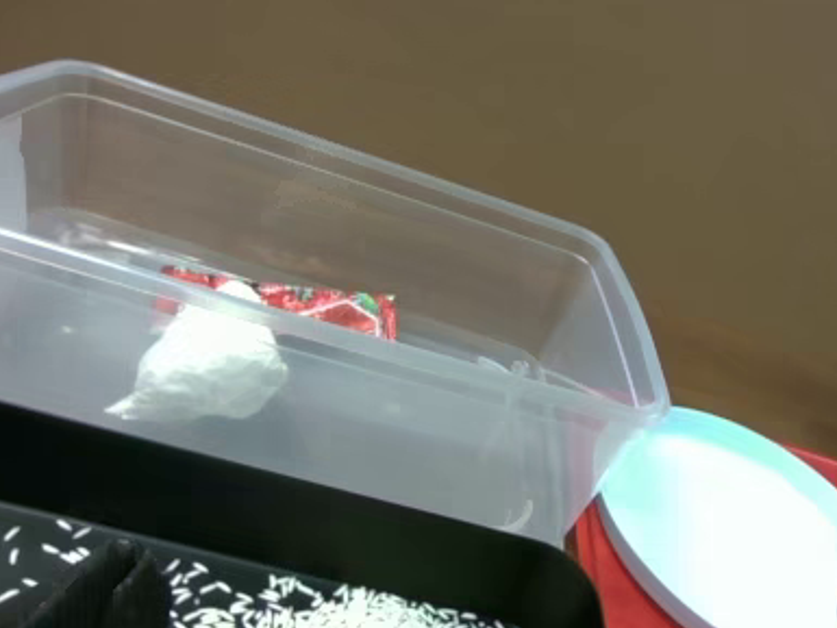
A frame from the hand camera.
[request] Does the white tissue have to move farther from or closer to the camera to get to the red snack wrapper?
A. farther
B. closer
[reply] A. farther
[request] Does the white tissue have a width below 11 centimeters?
A. No
B. Yes
[reply] B. Yes
[request] Measured against the white tissue, does the red snack wrapper sit left or right in the frame?
A. left
B. right
[reply] B. right
